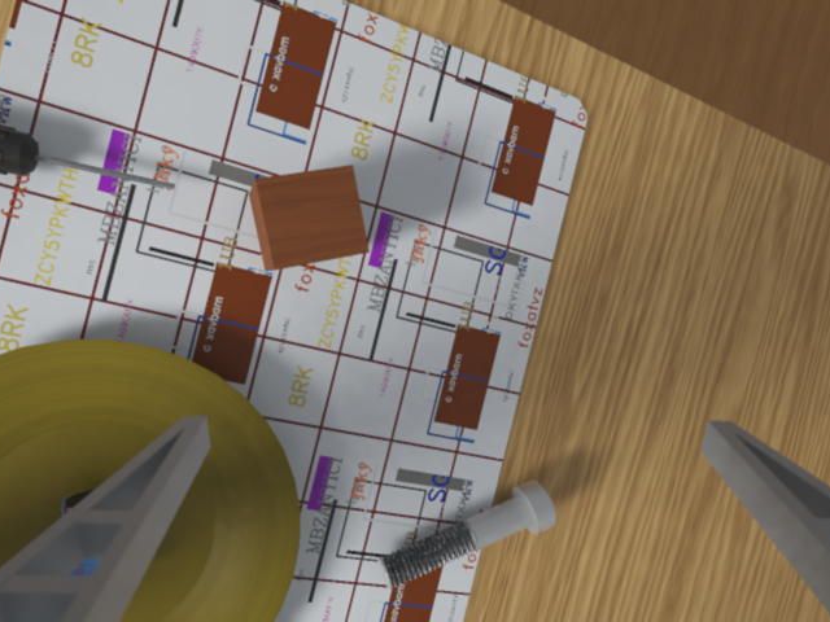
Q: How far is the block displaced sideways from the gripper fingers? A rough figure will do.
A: left: 2 inches
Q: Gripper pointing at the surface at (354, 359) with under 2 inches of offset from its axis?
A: no
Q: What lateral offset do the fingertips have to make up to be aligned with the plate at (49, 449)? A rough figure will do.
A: left: 8 inches
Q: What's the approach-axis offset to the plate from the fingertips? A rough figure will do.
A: 6 inches
